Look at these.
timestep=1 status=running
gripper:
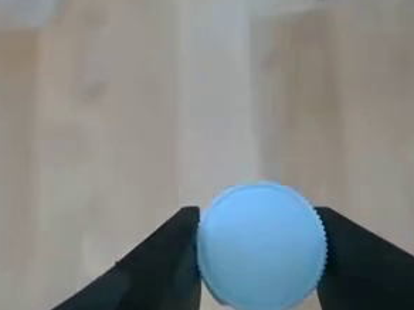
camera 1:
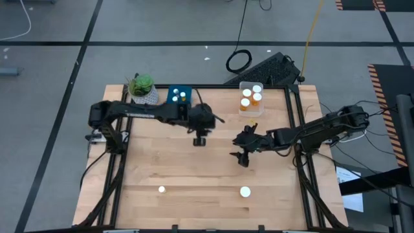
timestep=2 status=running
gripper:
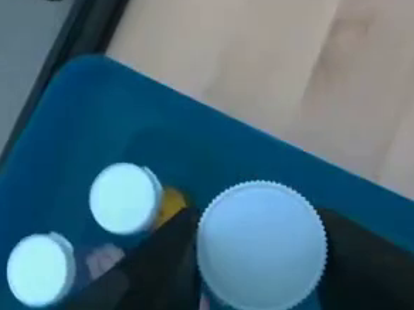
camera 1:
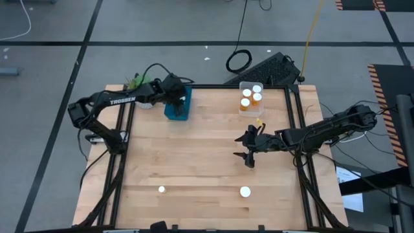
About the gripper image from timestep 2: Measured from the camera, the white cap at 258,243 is 3.7 in away.
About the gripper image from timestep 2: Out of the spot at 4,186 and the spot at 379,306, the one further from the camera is the spot at 4,186.
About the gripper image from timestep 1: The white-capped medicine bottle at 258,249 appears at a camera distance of 3.7 in.
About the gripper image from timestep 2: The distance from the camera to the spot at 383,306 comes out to 2.7 in.
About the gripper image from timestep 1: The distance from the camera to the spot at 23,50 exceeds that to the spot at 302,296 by 8.4 in.
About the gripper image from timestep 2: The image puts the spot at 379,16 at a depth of 8.7 in.
